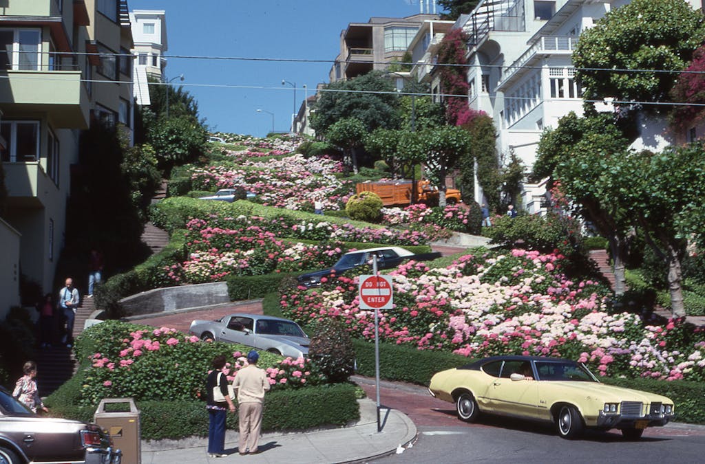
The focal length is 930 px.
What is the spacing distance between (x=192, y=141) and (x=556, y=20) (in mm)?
22661

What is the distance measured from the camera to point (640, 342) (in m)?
21.6

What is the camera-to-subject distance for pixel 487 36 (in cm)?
5856

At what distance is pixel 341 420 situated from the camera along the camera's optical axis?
15961mm

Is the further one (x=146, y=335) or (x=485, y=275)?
(x=485, y=275)

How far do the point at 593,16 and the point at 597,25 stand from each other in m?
7.37

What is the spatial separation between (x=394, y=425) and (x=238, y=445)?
9.66 feet

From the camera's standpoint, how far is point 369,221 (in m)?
47.0

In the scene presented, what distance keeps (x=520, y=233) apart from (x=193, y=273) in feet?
37.9

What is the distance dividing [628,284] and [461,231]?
16271mm

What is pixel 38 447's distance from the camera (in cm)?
1040

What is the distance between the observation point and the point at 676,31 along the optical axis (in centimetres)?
3953

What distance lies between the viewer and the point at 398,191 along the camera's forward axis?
168ft

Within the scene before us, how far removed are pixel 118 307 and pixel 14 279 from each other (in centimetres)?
609

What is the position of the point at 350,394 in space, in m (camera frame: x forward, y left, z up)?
(16.06, 0.03, -2.83)

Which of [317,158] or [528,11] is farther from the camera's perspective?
[317,158]

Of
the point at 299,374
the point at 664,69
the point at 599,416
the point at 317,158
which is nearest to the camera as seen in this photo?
the point at 599,416

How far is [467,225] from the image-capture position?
44.7 meters

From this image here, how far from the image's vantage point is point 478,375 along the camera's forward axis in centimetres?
1705

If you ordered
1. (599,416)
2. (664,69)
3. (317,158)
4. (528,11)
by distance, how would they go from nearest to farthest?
(599,416)
(664,69)
(528,11)
(317,158)

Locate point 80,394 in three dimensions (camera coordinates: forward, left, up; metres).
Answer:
(15.81, 4.64, -2.79)

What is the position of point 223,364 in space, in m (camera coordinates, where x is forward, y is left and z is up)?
(14.01, 1.95, -2.01)

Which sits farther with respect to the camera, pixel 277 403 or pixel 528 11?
pixel 528 11
